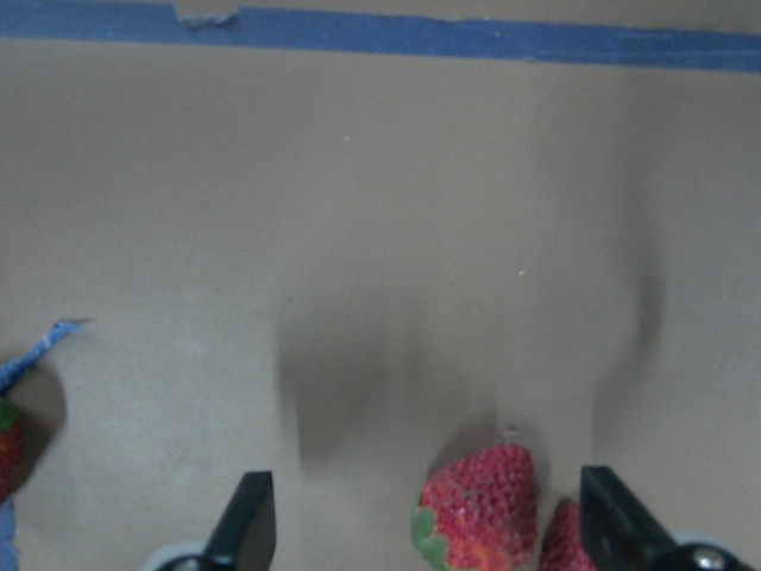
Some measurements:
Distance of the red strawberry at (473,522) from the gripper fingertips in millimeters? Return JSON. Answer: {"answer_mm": 22}
